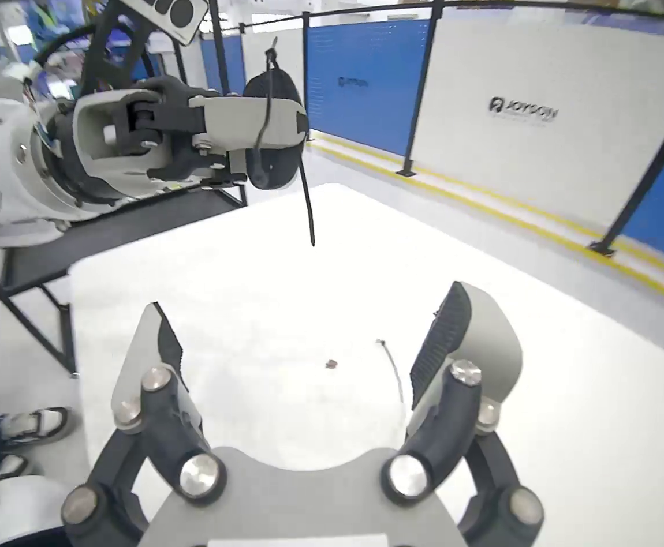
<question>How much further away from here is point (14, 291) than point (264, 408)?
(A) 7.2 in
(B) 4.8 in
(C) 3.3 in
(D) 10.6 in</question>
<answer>D</answer>
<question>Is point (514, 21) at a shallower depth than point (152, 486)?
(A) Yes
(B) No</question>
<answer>B</answer>
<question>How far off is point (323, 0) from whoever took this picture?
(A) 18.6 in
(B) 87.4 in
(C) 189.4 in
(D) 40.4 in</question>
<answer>C</answer>
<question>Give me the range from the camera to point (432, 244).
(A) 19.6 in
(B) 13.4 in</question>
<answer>A</answer>
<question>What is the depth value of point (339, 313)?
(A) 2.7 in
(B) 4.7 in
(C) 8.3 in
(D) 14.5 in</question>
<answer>D</answer>
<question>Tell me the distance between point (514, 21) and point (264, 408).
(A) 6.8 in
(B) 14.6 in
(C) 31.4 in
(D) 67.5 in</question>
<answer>D</answer>
